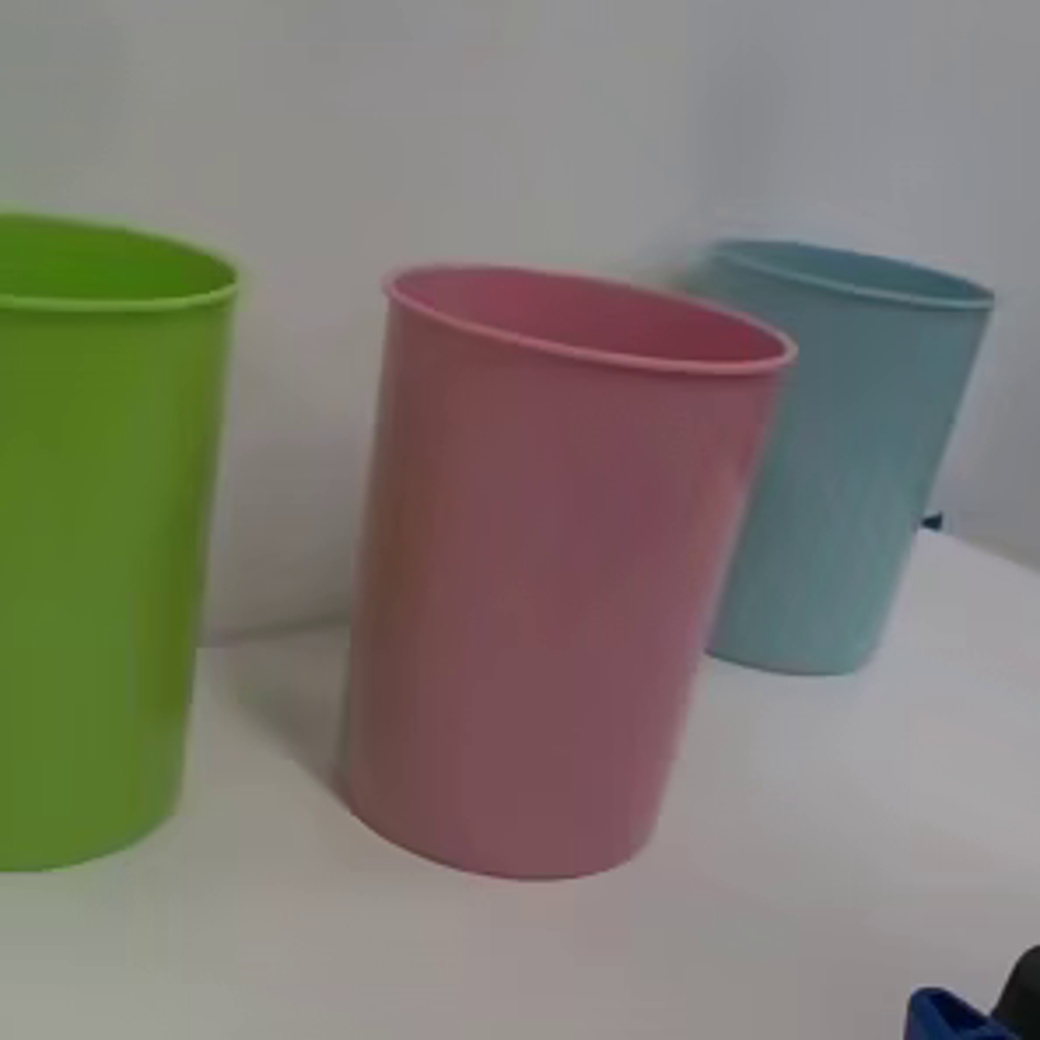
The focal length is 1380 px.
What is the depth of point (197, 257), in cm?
56.8
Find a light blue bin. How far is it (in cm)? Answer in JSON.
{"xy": [838, 449], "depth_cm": 75.2}
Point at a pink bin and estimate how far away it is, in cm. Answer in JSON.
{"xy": [551, 565], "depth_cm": 52.3}
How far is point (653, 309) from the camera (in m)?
0.62
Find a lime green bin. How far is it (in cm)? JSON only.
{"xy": [12, 530], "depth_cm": 47.7}
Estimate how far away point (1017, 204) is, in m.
1.02
